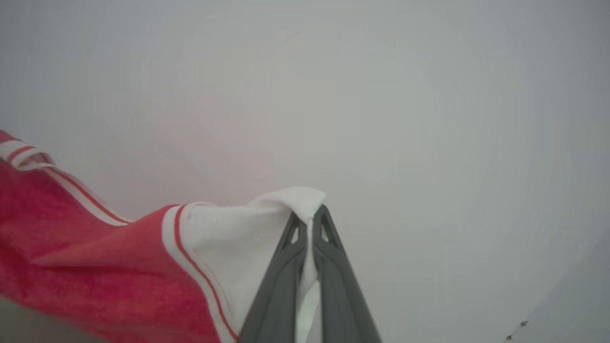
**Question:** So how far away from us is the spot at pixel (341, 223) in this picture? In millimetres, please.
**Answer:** 302

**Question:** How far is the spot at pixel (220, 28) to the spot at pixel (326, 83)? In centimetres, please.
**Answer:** 14.2

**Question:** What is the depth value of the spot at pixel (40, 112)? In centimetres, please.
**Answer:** 36.1

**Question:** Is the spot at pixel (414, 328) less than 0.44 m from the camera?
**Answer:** Yes.

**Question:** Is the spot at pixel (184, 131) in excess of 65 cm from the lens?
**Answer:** No.

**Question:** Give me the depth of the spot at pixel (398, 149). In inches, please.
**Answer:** 10.7

